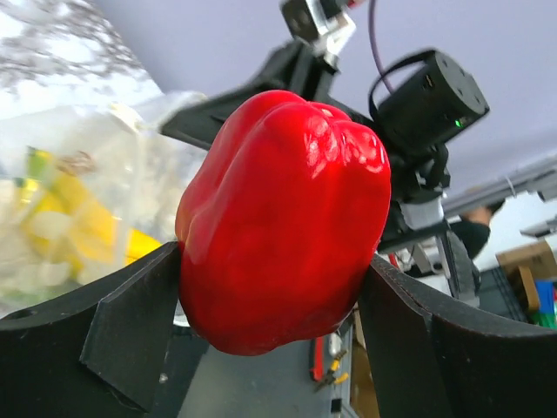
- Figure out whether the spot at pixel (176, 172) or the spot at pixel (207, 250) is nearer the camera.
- The spot at pixel (207, 250).
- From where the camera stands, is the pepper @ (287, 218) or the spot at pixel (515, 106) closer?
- The pepper @ (287, 218).
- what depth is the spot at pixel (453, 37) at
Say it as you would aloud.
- Fifty-nine centimetres.
